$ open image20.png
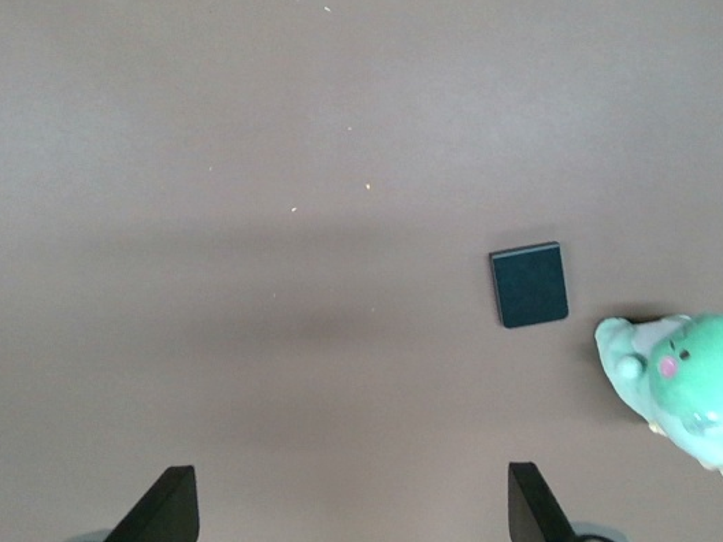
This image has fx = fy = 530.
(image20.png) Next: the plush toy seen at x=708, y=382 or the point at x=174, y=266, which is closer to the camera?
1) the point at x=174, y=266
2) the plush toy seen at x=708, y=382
2) the plush toy seen at x=708, y=382
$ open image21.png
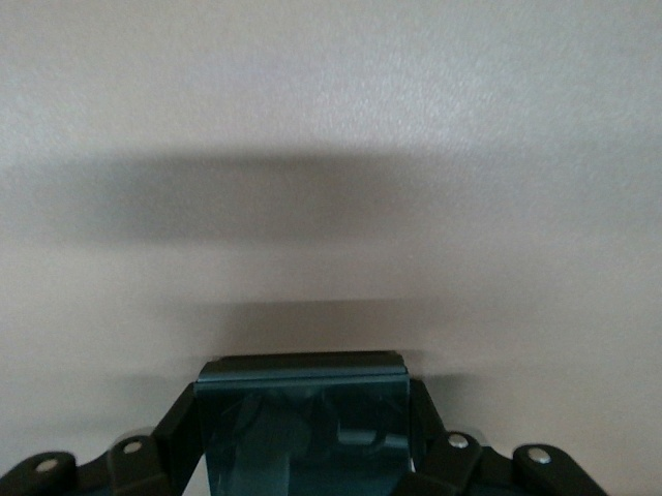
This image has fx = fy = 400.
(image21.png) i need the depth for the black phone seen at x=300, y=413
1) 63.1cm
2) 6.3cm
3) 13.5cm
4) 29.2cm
3) 13.5cm
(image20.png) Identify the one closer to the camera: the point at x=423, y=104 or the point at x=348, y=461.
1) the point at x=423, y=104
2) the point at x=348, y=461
1) the point at x=423, y=104
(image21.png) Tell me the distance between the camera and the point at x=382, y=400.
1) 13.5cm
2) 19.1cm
1) 13.5cm
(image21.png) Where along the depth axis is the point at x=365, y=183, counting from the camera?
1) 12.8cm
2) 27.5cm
1) 12.8cm
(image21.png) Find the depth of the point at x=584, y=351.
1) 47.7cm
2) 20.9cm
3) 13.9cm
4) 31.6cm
3) 13.9cm
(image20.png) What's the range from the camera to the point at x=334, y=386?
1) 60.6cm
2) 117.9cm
1) 60.6cm
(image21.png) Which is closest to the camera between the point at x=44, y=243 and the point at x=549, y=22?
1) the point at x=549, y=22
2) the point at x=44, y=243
1) the point at x=549, y=22
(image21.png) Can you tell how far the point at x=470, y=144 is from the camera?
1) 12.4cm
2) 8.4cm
1) 12.4cm
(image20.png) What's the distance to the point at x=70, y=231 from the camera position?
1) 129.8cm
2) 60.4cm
2) 60.4cm
